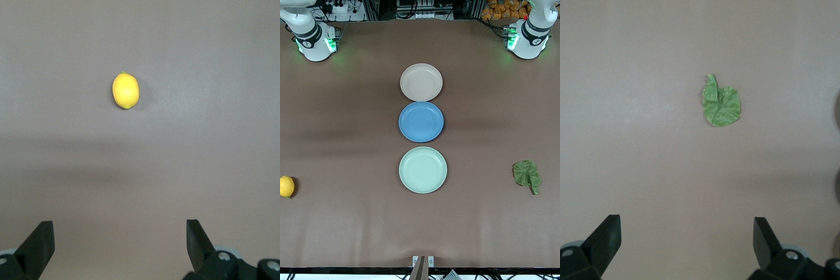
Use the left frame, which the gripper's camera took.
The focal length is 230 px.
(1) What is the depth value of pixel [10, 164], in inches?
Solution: Pixel [10, 164] sits about 23.2 in away.
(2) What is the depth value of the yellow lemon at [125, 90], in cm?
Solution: It's 52.7 cm away.
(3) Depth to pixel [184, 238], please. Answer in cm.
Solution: Roughly 61.6 cm.
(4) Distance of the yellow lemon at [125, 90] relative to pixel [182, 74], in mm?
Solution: Roughly 156 mm.
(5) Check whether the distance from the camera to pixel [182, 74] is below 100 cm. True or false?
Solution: true
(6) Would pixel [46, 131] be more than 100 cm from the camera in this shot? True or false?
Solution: false
